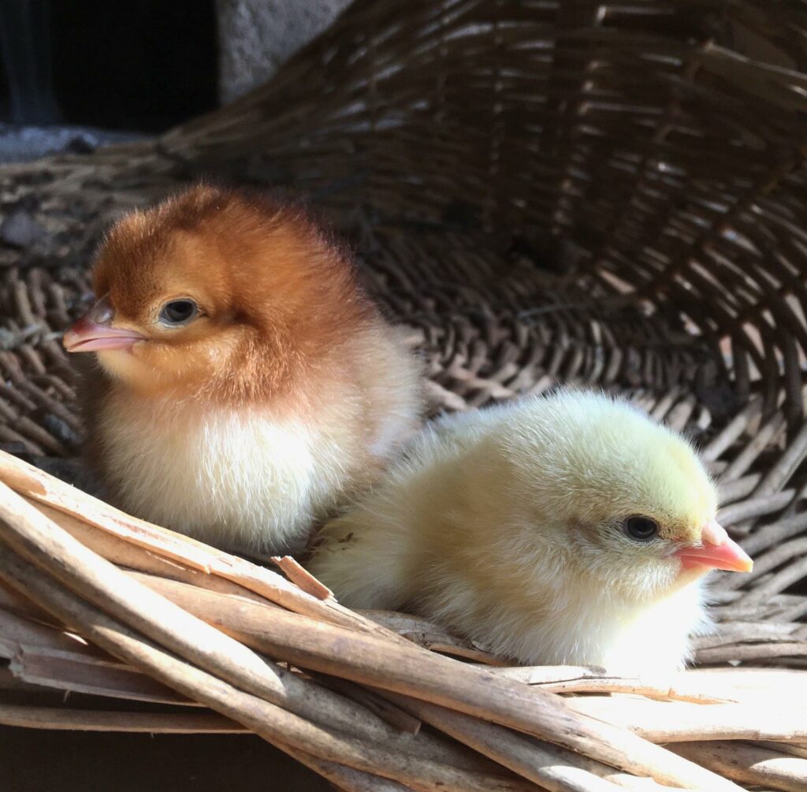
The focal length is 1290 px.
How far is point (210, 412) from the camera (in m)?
0.229
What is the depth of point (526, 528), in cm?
22.7
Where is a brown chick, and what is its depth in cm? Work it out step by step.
Position in the image: (238, 369)
Edges: (161, 205), (306, 537)
Size in pixels = sqrt((306 - 161)**2 + (537 - 205)**2) = 362 px
True size ~ 6.5 cm
Distance from the camera = focal length * true size / size in pixels = 1290 * 6.5 / 362 = 23.2 cm
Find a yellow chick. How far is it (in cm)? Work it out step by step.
Position in the image: (541, 533)
Edges: (325, 526), (738, 546)
Size in pixels = sqrt((738 - 325)**2 + (546 - 526)**2) = 413 px
True size ~ 7.4 cm
Distance from the camera = focal length * true size / size in pixels = 1290 * 7.4 / 413 = 23.1 cm
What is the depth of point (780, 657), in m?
0.245
